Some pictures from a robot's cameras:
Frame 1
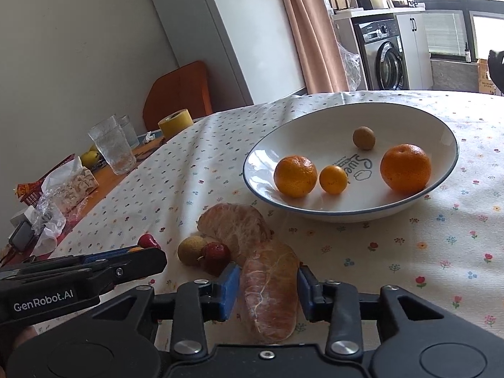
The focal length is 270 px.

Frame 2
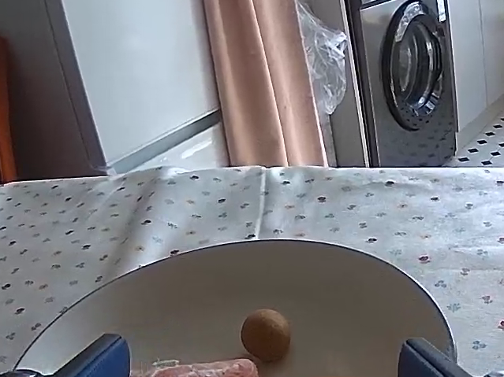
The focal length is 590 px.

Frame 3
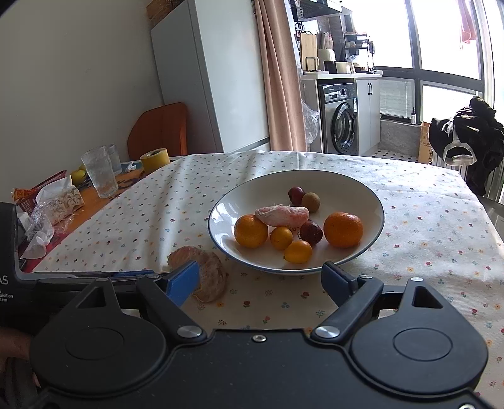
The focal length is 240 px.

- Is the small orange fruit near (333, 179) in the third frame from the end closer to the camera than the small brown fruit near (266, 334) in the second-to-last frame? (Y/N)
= Y
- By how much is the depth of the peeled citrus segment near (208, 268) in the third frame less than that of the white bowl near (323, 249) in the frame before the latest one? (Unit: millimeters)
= 90
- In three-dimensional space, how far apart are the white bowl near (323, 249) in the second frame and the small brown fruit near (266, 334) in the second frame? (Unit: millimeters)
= 61
